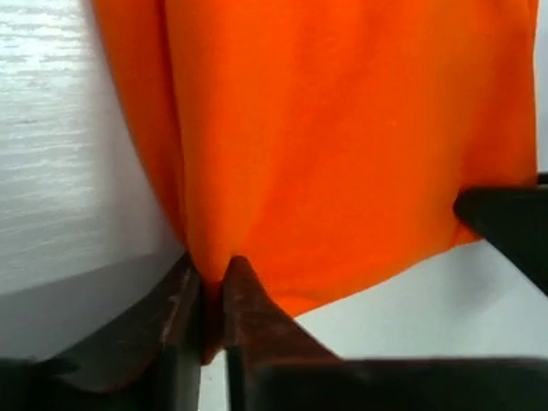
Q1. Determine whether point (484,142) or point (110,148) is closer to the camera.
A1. point (110,148)

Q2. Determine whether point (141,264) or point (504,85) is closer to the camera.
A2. point (141,264)

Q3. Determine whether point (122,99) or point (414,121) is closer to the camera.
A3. point (122,99)

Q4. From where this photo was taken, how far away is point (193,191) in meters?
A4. 0.139

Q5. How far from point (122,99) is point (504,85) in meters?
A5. 0.175

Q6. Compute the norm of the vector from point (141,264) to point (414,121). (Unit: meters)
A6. 0.117

